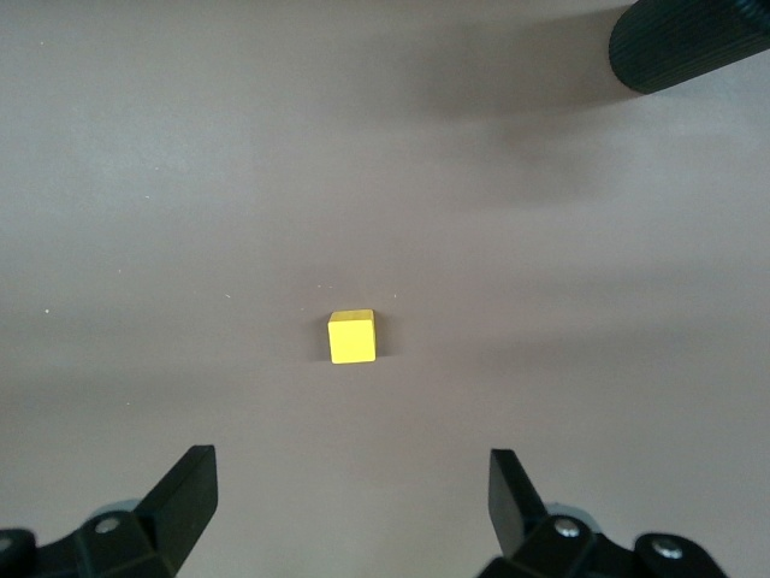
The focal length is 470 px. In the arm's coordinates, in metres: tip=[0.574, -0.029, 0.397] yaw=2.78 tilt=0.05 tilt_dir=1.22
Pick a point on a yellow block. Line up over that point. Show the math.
Yellow block: at (351, 328)
Going straight down, the gripper lands at: (375, 284)
Offset right in the picture ≈ -0.026 m
Offset up in the picture ≈ -0.040 m
Picture right, in the arm's axes = (cos(yaw), sin(yaw)) = (cos(2.78), sin(2.78)) = (-0.935, 0.354)
Picture up, in the arm's axes = (-sin(yaw), cos(yaw)) = (-0.354, -0.935)
Move = offset right · picture right + offset up · picture up = -0.026 · (-0.935, 0.354) + (-0.040) · (-0.354, -0.935) = (0.038, 0.028) m
New position = tip + move = (0.574, -0.029) + (0.038, 0.028) = (0.612, -0.001) m
Distance to move = √(0.038² + 0.028²) = 0.047 m
Lined up already (within 0.02 m)? 0.047 ≥ 0.02, so no
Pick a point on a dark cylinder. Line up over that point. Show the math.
Dark cylinder: at (667, 42)
Going straight down, the gripper lands at: (375, 284)
Offset right in the picture ≈ 0.260 m
Offset up in the picture ≈ 0.229 m
Picture right, in the arm's axes = (cos(yaw), sin(yaw)) = (cos(2.78), sin(2.78)) = (-0.935, 0.354)
Picture up, in the arm's axes = (-sin(yaw), cos(yaw)) = (-0.354, -0.935)
Move = offset right · picture right + offset up · picture up = 0.260 · (-0.935, 0.354) + 0.229 · (-0.354, -0.935) = (-0.324, -0.122) m
New position = tip + move = (0.574, -0.029) + (-0.324, -0.122) = (0.250, -0.151) m
Distance to move = √((-0.324)² + (-0.122)²) = 0.346 m
Lined up already (within 0.02 m)? 0.346 ≥ 0.02, so no
